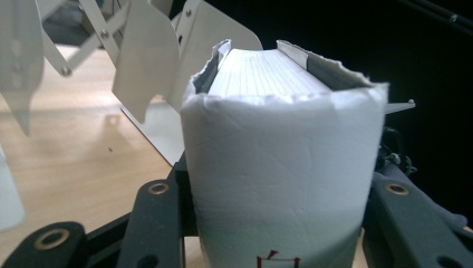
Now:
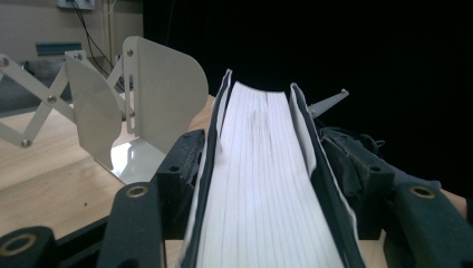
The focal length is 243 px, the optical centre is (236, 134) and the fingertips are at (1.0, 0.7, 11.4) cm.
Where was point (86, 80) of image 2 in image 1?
[143, 26]
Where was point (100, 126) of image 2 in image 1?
[138, 79]
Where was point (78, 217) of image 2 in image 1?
[102, 160]
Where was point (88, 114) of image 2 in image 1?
[131, 63]
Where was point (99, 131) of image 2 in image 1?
[136, 84]
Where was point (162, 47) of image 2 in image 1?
[220, 13]
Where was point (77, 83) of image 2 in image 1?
[133, 26]
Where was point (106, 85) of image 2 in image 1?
[172, 35]
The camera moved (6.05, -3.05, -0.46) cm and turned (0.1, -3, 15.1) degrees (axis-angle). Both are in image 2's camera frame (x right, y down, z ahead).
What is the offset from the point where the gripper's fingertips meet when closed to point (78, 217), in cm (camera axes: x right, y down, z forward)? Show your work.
Same point in image 1: (102, 160)
Lens distortion: small
Without the rotation = (102, 160) rotated by (-0.1, 3, -15.1) degrees = (129, 191)
Disparity in x = 129 − 78 = 51 px
Pixels from centre = 129 − 236 = -107 px
Depth = (focal length × move right − pixels from centre × move ahead) ÷ disparity = (243 × 6.05 − (-107) × (-0.46)) ÷ 51 = (1470.15 − 49.22) ÷ 51 = 1420.93 ÷ 51 = 27.9 cm
Right of the camera ≈ -18.4 cm
Down from the camera ≈ 9.6 cm
Offset = (right, down, depth) − fingertips = (-18.4, 9.6, 27.9) − (1.0, 0.7, 11.4) = (-19.4, 8.9, 16.5) cm
If I closed now, would that point be between the fingertips? no
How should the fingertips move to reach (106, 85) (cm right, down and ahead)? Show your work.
Same point in image 1: (172, 35)
Lens distortion: small
Without the rotation = (172, 35) rotated by (-0.1, 3, -15.1) degrees = (162, 55)
Disparity in x = 162 − 106 = 56 px
Pixels from centre = 162 − 236 = -74 px
Depth = (focal length × move right − pixels from centre × move ahead) ÷ disparity = (243 × 6.05 − (-74) × (-0.46)) ÷ 56 = (1470.15 − 34.04) ÷ 56 = 1436.11 ÷ 56 = 25.6 cm
Right of the camera ≈ -13.8 cm
Down from the camera ≈ -5.2 cm
Offset = (right, down, depth) − fingertips = (-13.8, -5.2, 25.6) − (1.0, 0.7, 11.4) = (-14.8, -5.9, 14.2) cm
If I closed now, would that point be between the fingertips? no
